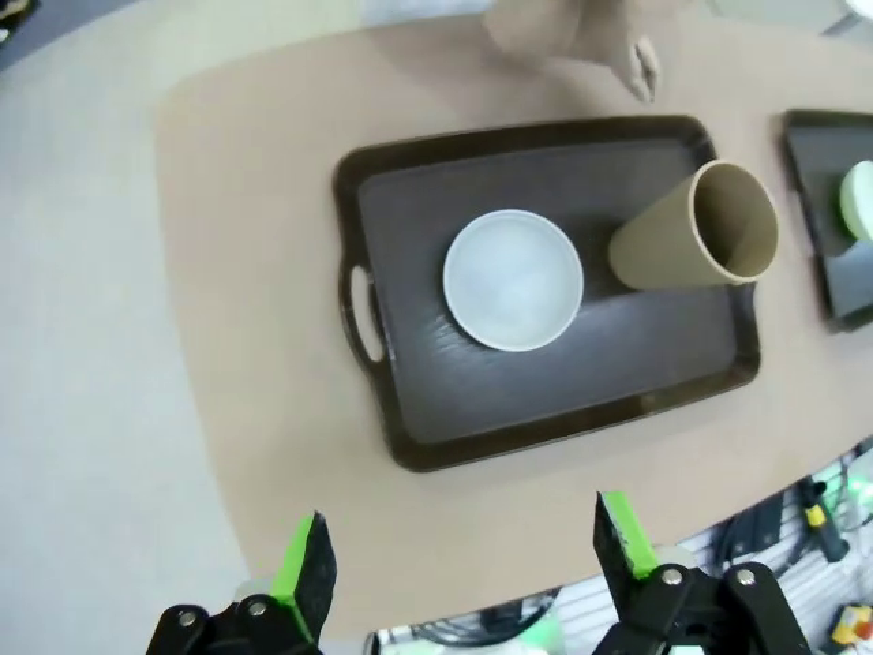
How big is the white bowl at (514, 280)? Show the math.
Real size ~ 12.5 cm
Opposite edges: (512, 209), (512, 351)
Size in pixels = 351 - 209 = 142 px
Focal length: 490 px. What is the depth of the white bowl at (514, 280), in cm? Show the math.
Depth = focal length * real size / size in pixels = 490 * 12.5 / 142 = 43.1 cm
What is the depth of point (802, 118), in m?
0.46
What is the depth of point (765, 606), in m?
0.07
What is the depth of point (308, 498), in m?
0.42
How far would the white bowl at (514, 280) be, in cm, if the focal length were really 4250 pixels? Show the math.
Depth = focal length * real size / size in pixels = 4250 * 12.5 / 142 = 374.1 cm
